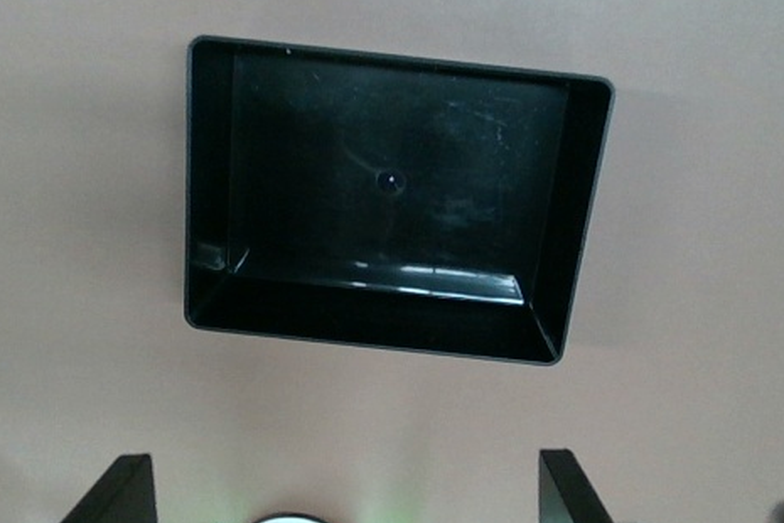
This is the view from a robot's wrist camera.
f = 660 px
range to the box located at [575, 221] from gripper tips (centimeters): 41.3
